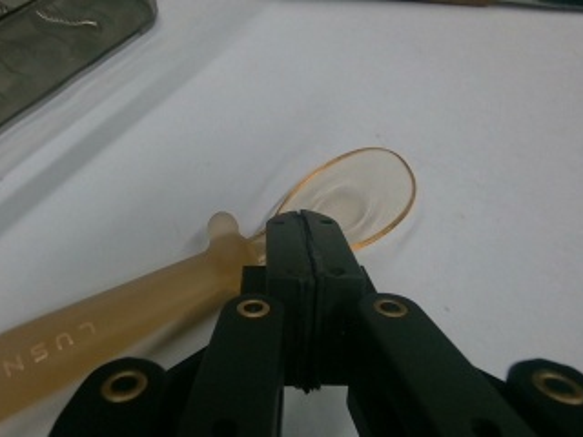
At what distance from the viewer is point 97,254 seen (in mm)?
113

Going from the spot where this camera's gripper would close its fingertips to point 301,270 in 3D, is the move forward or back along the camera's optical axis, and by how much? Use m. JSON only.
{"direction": "back", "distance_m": 0.037}

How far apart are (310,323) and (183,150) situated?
0.273ft

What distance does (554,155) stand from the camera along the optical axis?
0.492 feet

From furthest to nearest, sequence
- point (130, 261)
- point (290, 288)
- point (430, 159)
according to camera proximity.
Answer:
point (430, 159)
point (130, 261)
point (290, 288)

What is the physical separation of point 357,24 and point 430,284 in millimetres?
115

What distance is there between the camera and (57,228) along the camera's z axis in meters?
0.12

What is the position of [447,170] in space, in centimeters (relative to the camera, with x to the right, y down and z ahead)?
(5.4, -1.7, 14.2)

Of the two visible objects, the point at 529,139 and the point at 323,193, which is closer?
the point at 323,193

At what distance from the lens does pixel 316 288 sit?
0.243 ft

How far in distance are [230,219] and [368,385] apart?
0.07 m

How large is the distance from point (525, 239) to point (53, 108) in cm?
16.7

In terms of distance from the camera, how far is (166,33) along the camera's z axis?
6.21 inches

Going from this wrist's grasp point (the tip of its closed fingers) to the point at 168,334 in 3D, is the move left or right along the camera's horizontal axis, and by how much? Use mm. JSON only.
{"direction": "left", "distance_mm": 30}

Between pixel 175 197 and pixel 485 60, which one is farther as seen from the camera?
pixel 485 60

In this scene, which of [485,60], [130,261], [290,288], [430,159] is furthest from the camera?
[485,60]

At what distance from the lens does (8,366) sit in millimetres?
74

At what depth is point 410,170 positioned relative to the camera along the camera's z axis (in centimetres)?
14.0

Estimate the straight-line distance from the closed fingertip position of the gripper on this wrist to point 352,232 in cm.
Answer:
2.1

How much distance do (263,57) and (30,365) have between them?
13.1 centimetres

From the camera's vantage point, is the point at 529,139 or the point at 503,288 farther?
the point at 529,139

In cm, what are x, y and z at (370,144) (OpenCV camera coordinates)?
(2.8, -2.6, 14.3)

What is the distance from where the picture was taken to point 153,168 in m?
0.13

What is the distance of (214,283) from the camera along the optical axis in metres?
0.09

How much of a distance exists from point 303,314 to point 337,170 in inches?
2.83

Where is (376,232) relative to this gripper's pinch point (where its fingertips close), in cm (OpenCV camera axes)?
(2.5, -0.3, 1.4)

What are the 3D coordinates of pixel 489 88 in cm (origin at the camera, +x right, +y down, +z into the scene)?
(7.8, -5.2, 16.2)
